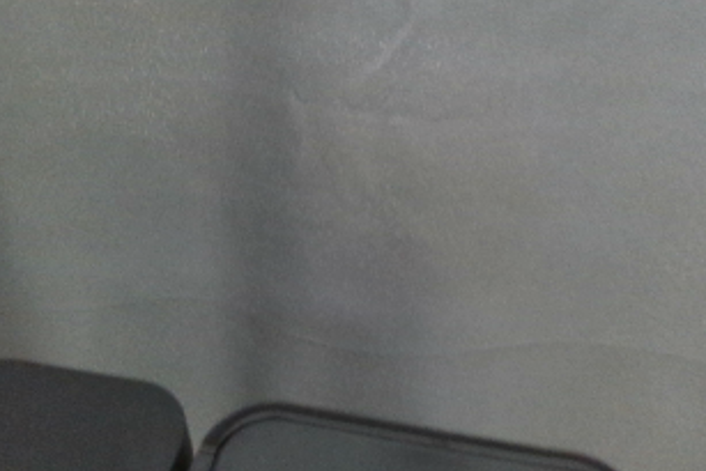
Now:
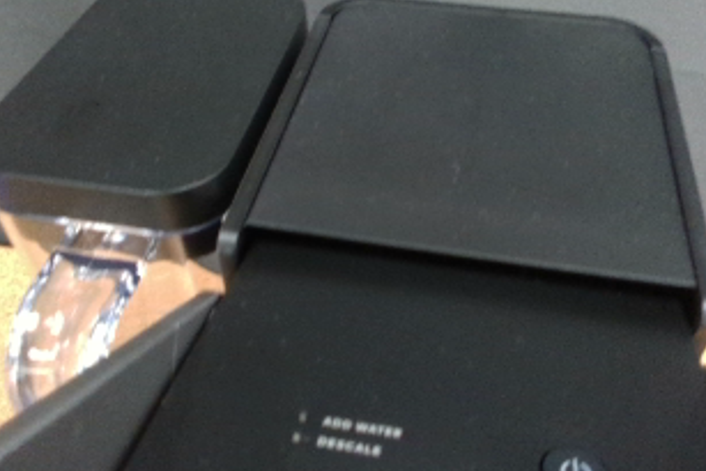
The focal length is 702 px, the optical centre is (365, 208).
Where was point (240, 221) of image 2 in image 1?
out of view
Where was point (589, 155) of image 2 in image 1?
out of view
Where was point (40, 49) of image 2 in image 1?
out of view
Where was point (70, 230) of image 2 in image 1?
out of view
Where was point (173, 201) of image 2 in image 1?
out of view
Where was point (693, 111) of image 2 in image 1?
[682, 396]
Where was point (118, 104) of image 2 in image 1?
out of view
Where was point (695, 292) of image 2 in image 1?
out of view
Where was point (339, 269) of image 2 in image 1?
out of view
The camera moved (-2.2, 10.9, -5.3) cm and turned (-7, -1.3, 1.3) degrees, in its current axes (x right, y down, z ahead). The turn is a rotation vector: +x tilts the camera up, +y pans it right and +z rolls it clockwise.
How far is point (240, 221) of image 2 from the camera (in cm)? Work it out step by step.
Same point in image 1: out of view, so can't triangulate
Depth: about 17.7 cm
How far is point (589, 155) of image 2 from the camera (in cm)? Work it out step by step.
Same point in image 1: out of view, so can't triangulate
Depth: about 19.7 cm
